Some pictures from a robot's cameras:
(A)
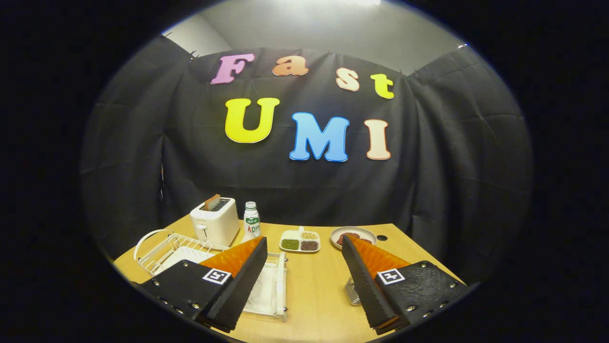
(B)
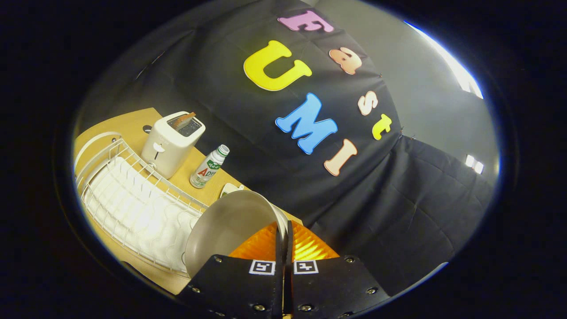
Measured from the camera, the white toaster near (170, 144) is 26.3 centimetres away.
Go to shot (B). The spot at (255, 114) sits 70.6 centimetres from the camera.
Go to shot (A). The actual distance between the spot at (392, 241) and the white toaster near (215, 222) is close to 67.3 centimetres.
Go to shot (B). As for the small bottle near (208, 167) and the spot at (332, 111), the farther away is the spot at (332, 111).
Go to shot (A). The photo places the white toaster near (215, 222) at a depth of 39.4 centimetres.
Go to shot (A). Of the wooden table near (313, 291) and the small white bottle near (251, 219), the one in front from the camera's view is the wooden table.
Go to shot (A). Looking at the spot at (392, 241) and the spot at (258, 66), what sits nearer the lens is the spot at (392, 241).
